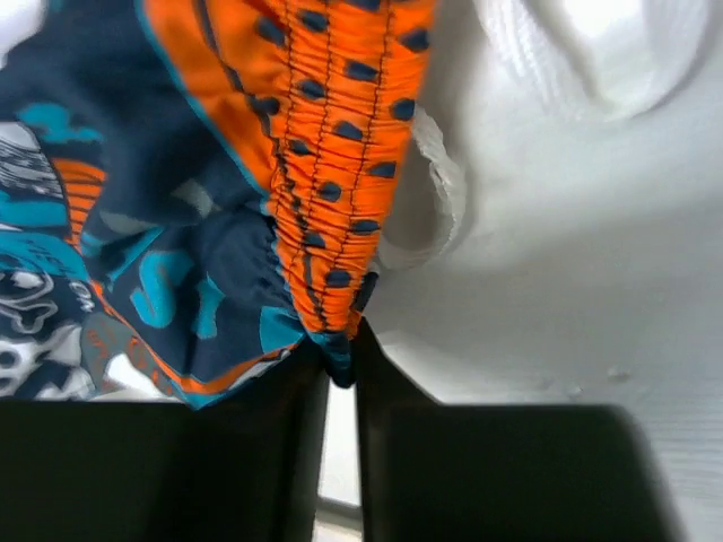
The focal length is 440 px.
Query: What distance separates pixel x=681, y=317 from the camera? No need to be exact. Say it as you would aloud.
Result: four inches
Query: What distance separates the gathered orange elastic waistband @ x=328, y=169 from the camera? No need to be exact. Say it as you would aloud.
Result: four inches
Query: What distance separates pixel x=118, y=259 from the camera? No need to be exact. Say it as you would aloud.
Result: six inches
